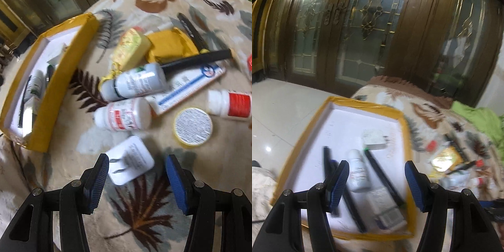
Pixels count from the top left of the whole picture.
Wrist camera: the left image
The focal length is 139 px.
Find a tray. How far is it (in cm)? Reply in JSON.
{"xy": [49, 95], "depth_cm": 18.1}
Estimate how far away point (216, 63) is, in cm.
15.0
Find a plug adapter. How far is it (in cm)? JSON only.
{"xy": [130, 163], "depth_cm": 13.7}
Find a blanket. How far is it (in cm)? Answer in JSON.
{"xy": [174, 228], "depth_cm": 12.7}
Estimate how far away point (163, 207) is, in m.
0.139
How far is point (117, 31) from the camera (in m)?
0.238
